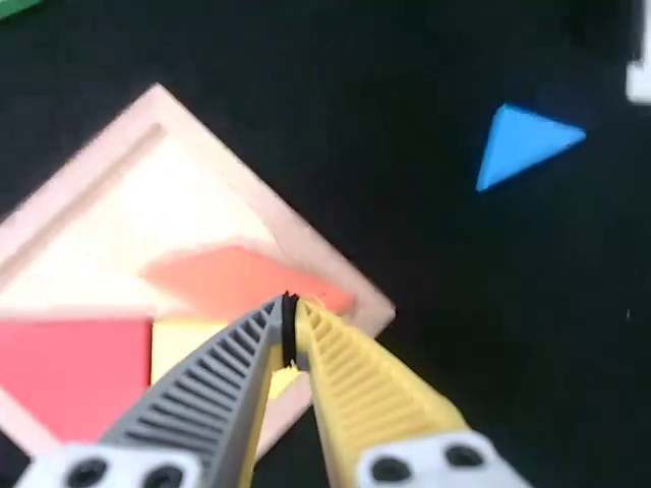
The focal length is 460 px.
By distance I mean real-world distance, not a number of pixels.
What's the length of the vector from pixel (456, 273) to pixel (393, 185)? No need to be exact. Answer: about 4 cm
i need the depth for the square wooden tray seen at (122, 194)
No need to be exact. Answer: about 17 cm
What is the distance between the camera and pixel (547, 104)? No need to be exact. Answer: about 18 cm
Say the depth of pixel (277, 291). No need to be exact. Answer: about 17 cm
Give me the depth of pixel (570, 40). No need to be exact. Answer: about 18 cm
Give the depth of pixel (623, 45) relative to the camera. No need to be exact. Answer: about 18 cm
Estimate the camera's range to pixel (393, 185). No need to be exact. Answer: about 17 cm
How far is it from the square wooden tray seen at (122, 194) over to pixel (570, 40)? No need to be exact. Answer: about 18 cm
